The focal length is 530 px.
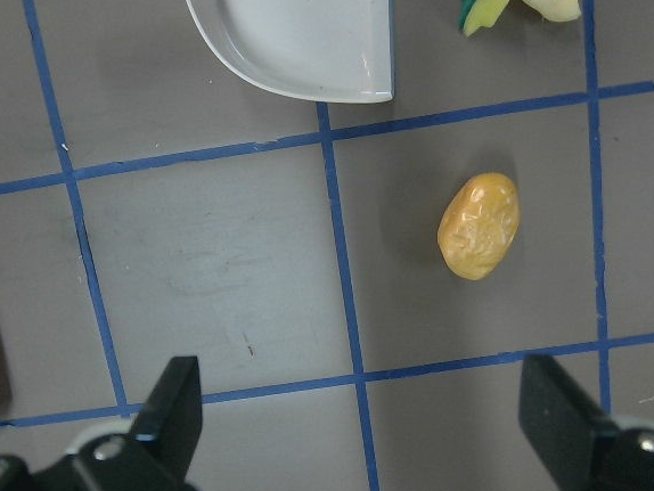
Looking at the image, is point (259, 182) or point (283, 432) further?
point (283, 432)

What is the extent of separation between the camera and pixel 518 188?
489 mm

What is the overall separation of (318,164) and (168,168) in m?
0.14

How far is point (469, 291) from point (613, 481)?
44.2cm

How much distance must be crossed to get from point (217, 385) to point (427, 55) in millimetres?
370

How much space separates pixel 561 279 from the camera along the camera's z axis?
1.665ft

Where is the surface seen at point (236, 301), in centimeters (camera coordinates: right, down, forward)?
(-8.7, 5.4, 51.3)

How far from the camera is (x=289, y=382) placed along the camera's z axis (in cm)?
53.0

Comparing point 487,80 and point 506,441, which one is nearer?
point 487,80

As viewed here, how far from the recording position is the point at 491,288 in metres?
0.51

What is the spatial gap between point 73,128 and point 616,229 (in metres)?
0.51

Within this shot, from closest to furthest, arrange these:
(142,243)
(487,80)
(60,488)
(60,488), (487,80), (142,243)

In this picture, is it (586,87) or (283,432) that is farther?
(283,432)

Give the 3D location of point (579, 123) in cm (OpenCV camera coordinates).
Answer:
(22.6, -10.9, 47.7)

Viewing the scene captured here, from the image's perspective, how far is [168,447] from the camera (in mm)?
114

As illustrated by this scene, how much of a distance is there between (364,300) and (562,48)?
0.28 meters

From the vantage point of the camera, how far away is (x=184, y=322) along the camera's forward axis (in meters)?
0.52

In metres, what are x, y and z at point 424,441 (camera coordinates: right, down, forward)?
(0.099, 0.199, 0.544)

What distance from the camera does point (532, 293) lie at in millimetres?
510

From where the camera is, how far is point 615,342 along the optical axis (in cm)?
52.1

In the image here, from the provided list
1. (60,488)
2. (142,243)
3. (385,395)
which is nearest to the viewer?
(60,488)

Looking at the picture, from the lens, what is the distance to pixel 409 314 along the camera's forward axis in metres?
0.52

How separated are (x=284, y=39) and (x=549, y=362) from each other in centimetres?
39.5
